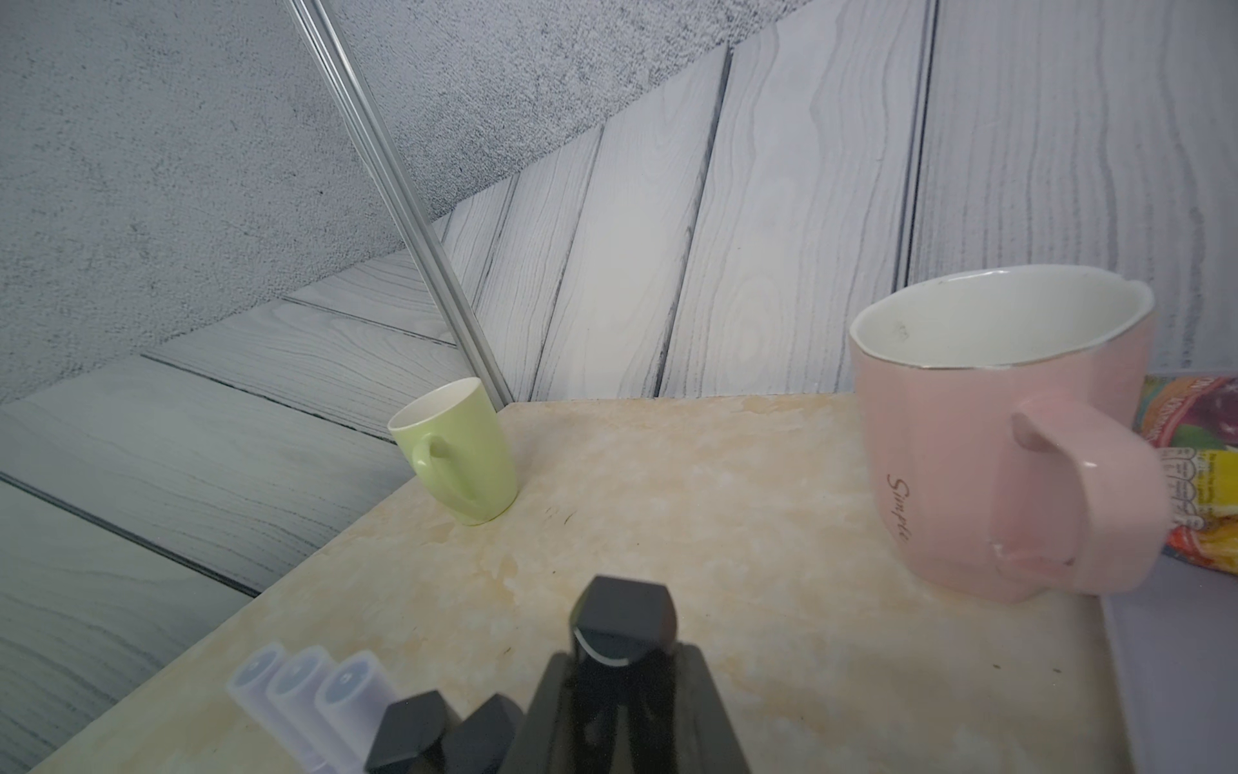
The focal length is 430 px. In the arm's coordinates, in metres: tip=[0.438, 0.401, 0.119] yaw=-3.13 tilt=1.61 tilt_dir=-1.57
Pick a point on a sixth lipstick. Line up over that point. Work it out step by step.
Sixth lipstick: pixel (623, 621)
Going straight down, the gripper lands at: (615, 661)
Error right in the picture ~ 0.007 m
Error up in the picture ~ -0.004 m
Picture right, in the arm's axes = (cos(yaw), sin(yaw)) = (cos(-3.13), sin(-3.13)) = (-1.000, -0.012)
Picture up, in the arm's axes = (-sin(yaw), cos(yaw)) = (0.012, -1.000)
Move = error right * picture right + error up * picture up = 0.007 * (-1.000, -0.012) + (-0.004) * (0.012, -1.000) = (-0.007, 0.004) m
Target = tip + move = (0.438, 0.401) + (-0.007, 0.004) = (0.431, 0.405) m
Length of the move = sqrt((-0.007)**2 + 0.004**2) = 0.008 m
Lined up before the move (within 0.02 m)? 0.008 < 0.02, so yes
